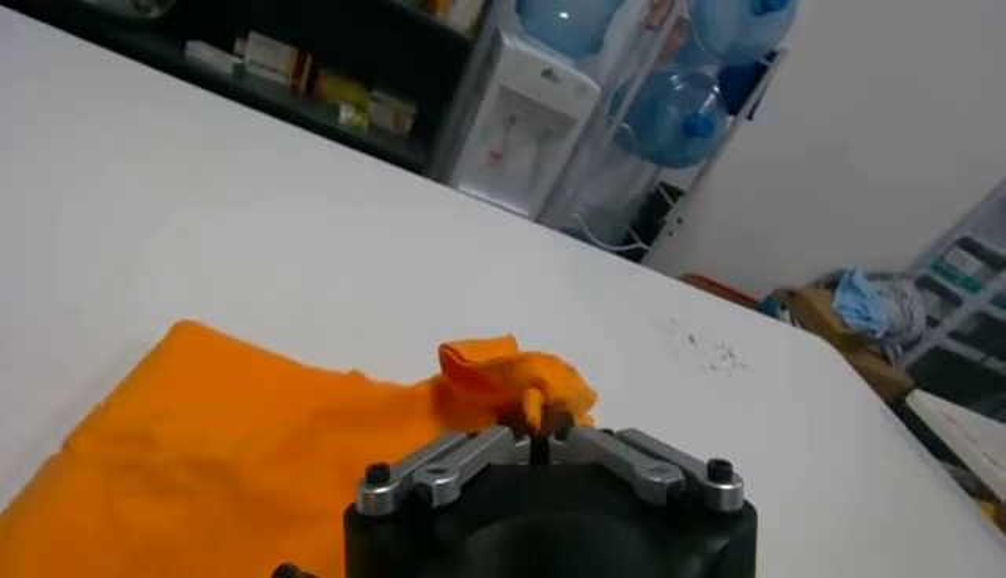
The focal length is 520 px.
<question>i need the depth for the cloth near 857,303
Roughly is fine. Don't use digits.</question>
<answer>two hundred seven centimetres</answer>
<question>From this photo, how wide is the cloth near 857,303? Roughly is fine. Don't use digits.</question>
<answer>twenty-seven centimetres</answer>
